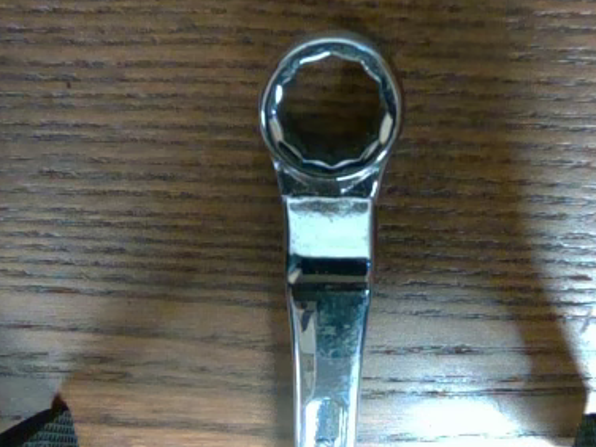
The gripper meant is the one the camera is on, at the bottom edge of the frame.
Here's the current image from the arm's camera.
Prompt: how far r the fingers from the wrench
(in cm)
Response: about 4.9 cm

